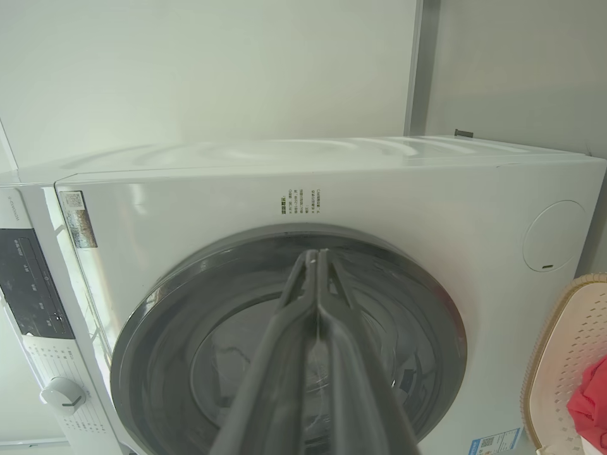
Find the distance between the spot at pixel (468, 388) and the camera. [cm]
49.4 cm
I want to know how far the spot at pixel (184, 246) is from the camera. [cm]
38.5 cm
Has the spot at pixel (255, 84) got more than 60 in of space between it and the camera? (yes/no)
no
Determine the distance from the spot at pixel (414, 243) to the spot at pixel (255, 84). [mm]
620 mm
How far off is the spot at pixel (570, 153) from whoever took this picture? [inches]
16.7 in
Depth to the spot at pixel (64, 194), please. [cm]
34.0 cm
